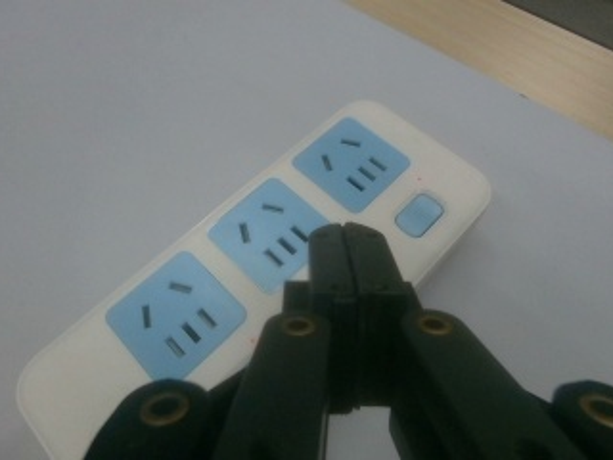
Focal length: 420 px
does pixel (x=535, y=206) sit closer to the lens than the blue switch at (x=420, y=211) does No
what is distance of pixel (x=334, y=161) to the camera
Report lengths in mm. 161 mm, roughly.
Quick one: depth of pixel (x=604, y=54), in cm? About 26.9 cm from the camera.
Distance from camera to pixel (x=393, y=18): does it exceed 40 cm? No
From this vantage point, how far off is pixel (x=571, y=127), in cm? Around 20.7 cm.
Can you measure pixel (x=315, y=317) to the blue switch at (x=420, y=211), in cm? That's roughly 8.8 cm.
